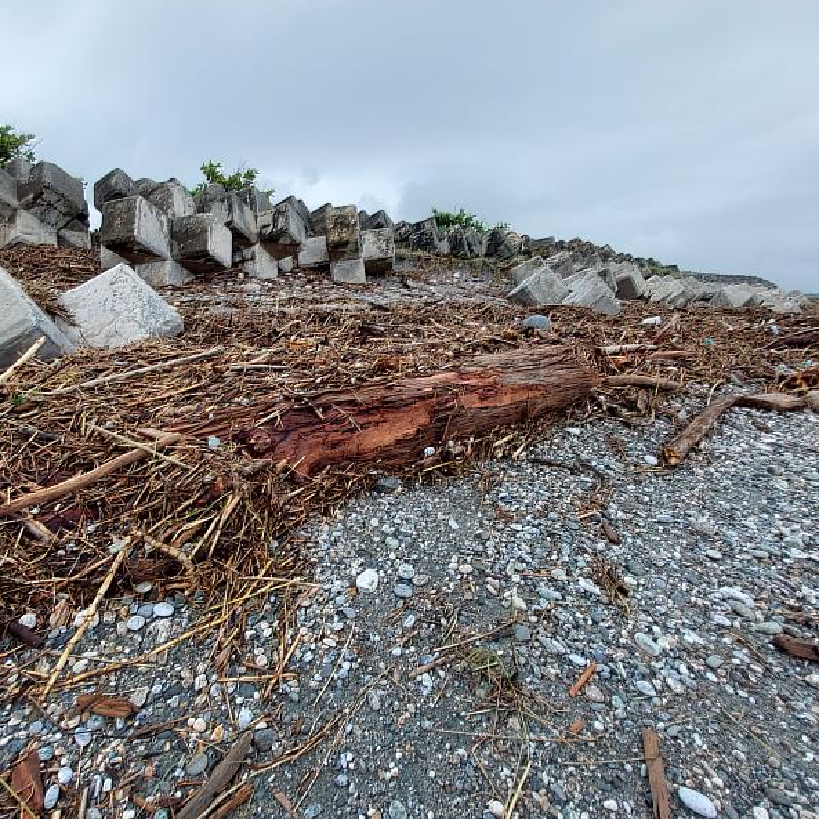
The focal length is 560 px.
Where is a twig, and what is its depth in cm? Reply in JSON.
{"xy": [13, 369], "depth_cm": 361.4}
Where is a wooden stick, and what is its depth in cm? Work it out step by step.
Pixel: (134, 372)
Endpoints: (40, 395), (221, 350)
Size in pixels = √((221 - 40)² + (395 - 350)²) = 187 px
Real size ≈ 117.6 cm
Distance from the camera = focal length × real size / size in pixels = 560 × 117.6 / 187 = 352.2 cm
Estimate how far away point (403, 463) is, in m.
3.509
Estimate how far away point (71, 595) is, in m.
2.489
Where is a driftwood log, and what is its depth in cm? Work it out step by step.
Pixel: (421, 412)
Endpoints: (250, 450), (593, 373)
Size in pixels = √((593 - 250)² + (450 - 373)²) = 352 px
Real size ≈ 226.3 cm
Distance from the camera = focal length × real size / size in pixels = 560 × 226.3 / 352 = 360.0 cm
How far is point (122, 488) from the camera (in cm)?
279.4
